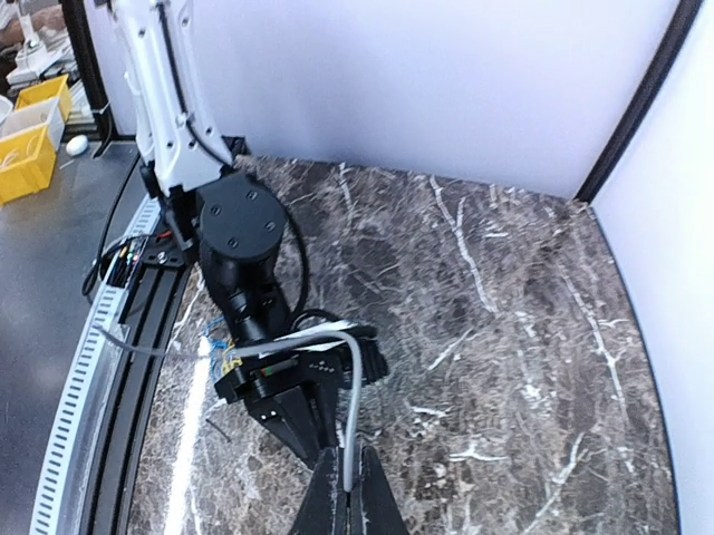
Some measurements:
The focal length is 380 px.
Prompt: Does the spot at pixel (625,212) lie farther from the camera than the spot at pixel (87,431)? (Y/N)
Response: Y

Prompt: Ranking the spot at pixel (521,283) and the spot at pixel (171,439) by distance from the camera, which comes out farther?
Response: The spot at pixel (521,283)

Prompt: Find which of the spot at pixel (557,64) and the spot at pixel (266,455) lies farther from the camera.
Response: The spot at pixel (557,64)

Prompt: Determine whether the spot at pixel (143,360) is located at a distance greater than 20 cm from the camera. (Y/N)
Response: Y

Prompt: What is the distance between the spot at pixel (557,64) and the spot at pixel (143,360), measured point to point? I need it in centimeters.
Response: 76.1 cm

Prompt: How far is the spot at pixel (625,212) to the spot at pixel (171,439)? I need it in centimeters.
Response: 82.1 cm

